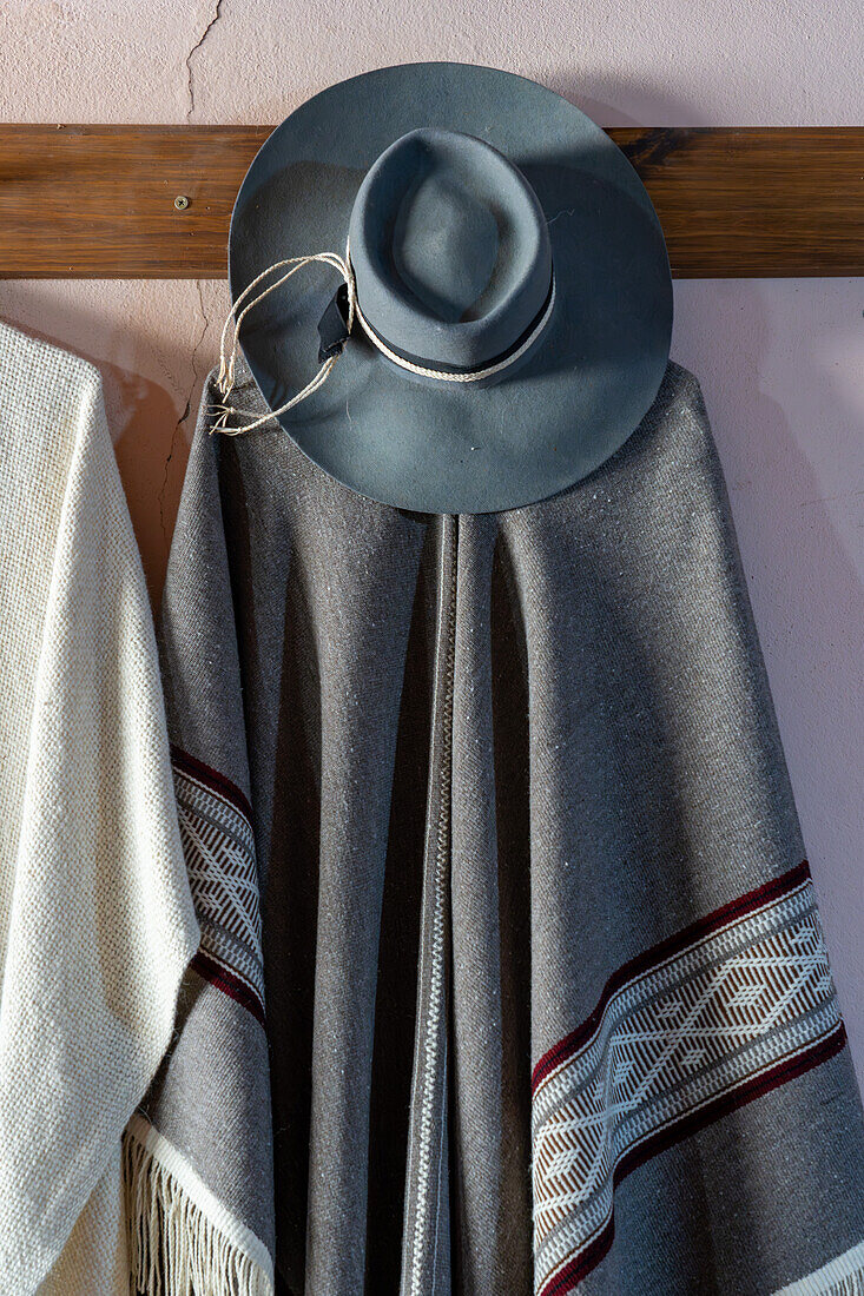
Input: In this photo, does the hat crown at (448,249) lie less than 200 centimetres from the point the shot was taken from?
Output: yes
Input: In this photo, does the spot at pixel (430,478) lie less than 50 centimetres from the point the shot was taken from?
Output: no
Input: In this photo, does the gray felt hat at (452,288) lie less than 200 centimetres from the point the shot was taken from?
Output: yes
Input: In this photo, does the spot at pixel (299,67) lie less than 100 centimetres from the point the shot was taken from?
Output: no
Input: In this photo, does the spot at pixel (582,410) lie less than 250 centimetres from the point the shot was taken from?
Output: yes
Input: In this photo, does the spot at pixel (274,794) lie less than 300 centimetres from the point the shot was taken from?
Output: yes
